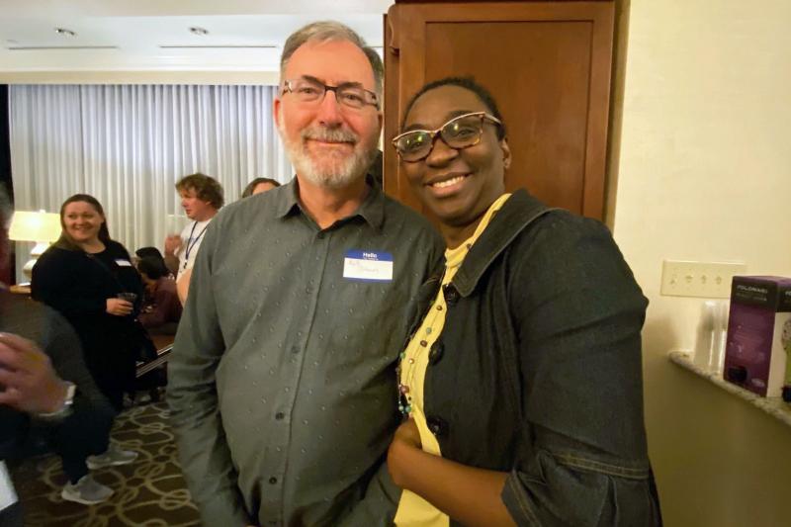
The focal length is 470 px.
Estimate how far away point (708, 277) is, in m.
1.632
